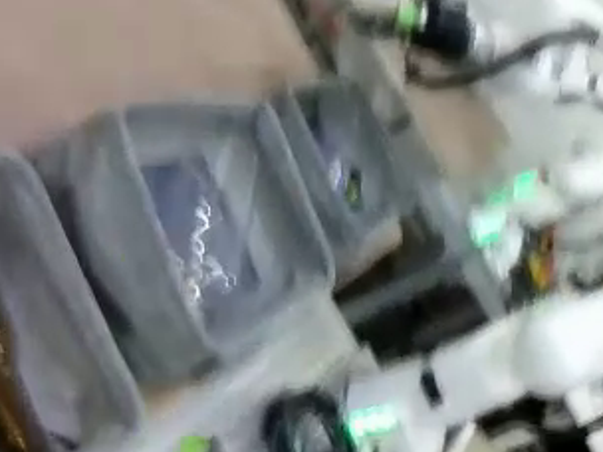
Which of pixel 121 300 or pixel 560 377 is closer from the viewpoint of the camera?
pixel 121 300

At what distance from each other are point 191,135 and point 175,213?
3.36 inches

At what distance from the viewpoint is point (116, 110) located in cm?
53.6

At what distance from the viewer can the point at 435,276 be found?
2.08 m

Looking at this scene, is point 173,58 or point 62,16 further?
point 173,58

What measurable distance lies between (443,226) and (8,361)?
1.68 m

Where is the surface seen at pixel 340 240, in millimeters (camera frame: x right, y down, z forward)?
(47, 18, 876)

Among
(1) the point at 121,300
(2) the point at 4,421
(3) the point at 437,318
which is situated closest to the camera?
(2) the point at 4,421

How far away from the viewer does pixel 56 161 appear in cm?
56.5

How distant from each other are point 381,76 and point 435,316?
942mm

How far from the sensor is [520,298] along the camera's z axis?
7.123ft

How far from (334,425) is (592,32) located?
670 millimetres

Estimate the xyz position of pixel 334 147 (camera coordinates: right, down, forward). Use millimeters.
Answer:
(49, -121, 1106)

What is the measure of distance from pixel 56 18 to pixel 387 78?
4.799ft

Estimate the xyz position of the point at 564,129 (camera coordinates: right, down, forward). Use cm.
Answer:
(132.7, -49.8, 347.1)

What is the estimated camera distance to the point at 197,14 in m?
0.95

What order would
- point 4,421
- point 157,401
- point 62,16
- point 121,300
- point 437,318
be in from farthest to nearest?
point 437,318, point 62,16, point 157,401, point 121,300, point 4,421

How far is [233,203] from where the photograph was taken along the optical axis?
78.5 centimetres

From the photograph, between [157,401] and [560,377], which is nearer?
[157,401]

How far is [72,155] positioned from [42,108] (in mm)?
107

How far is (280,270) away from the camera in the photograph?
0.79m

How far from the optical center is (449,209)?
1998 mm

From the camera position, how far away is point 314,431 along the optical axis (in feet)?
3.17
